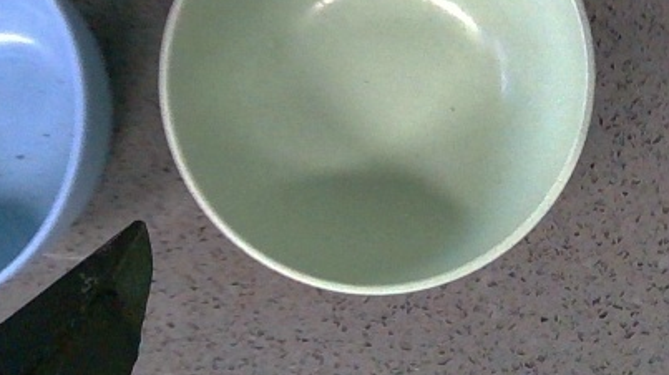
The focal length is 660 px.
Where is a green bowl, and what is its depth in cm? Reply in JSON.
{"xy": [379, 73], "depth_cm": 25.2}
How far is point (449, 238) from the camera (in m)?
0.21
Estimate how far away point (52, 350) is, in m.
0.07
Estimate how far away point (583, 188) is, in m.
0.24
